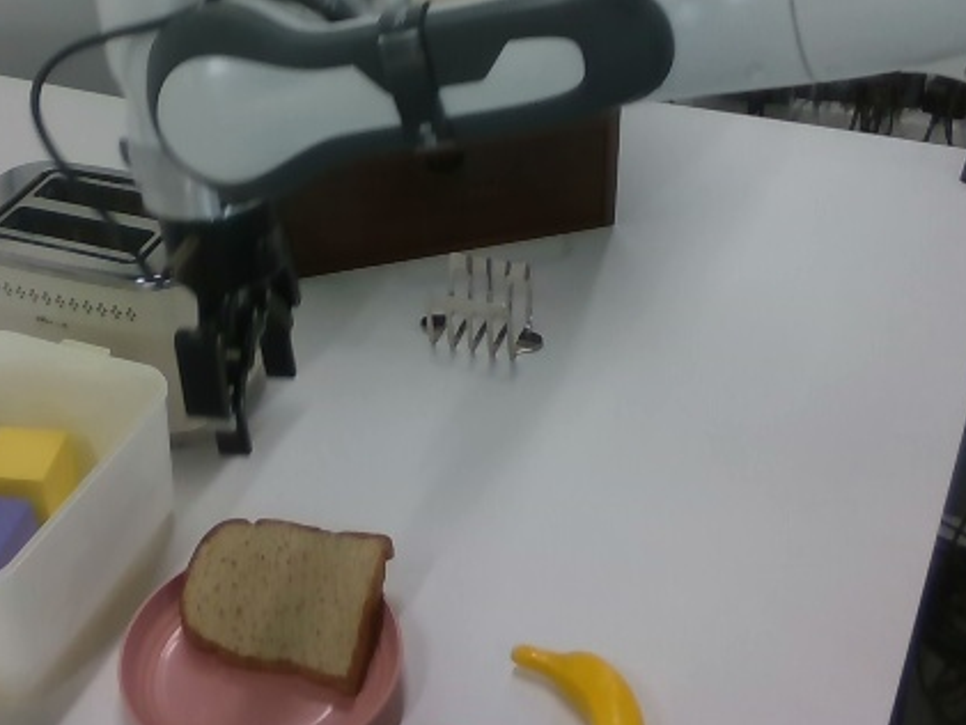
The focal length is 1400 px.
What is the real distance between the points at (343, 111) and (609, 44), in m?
0.125
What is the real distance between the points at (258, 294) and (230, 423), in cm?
8.4
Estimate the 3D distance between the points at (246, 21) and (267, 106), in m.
0.044
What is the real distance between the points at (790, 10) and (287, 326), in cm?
44.4
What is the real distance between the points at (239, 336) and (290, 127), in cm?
24.2
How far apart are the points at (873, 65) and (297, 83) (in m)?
0.253
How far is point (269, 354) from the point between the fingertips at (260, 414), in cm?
4.8
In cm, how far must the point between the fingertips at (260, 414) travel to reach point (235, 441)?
5.8
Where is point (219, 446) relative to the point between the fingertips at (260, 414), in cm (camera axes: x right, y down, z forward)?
-2.5, 1.4, -5.1
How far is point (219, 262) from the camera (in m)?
0.836
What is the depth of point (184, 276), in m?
0.850
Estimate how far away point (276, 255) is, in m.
0.857
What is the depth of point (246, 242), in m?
0.837
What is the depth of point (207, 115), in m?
0.664
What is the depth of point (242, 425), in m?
0.875
